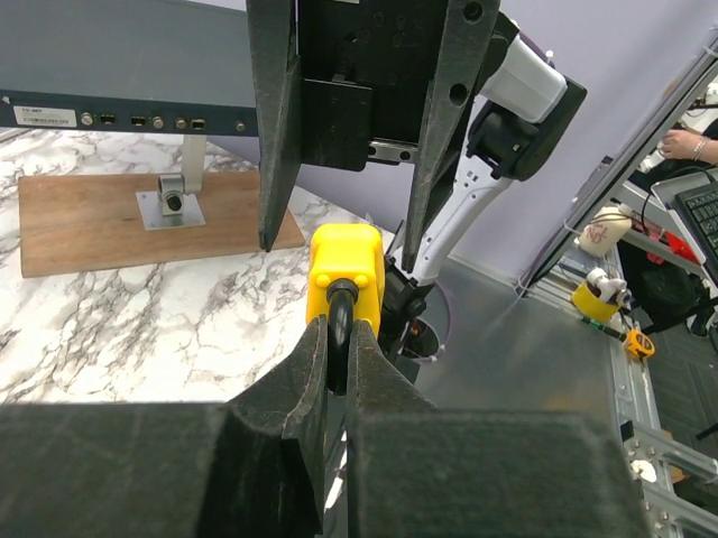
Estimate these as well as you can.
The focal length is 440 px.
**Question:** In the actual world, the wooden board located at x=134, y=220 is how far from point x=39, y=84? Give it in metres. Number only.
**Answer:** 0.336

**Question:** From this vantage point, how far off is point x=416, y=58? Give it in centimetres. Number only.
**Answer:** 21.0

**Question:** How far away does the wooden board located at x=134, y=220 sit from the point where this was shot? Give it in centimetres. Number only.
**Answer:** 74.0

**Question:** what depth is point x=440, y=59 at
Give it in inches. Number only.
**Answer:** 7.5

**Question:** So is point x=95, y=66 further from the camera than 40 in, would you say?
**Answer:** No

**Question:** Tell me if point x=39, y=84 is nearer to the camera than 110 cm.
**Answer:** Yes

